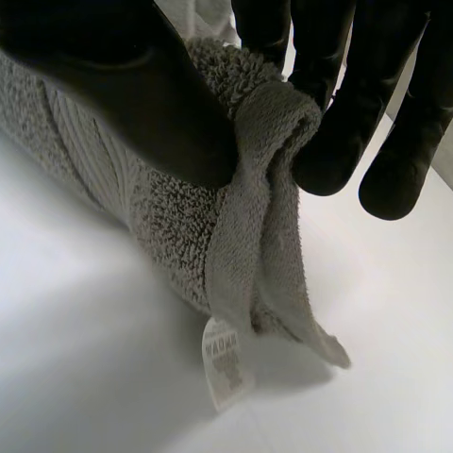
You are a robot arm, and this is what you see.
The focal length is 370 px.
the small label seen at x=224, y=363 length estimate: 45 mm
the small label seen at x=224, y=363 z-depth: 201 mm
